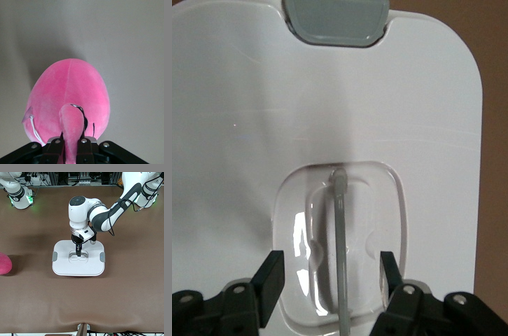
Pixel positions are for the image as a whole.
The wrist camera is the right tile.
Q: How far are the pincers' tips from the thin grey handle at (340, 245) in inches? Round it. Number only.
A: 1
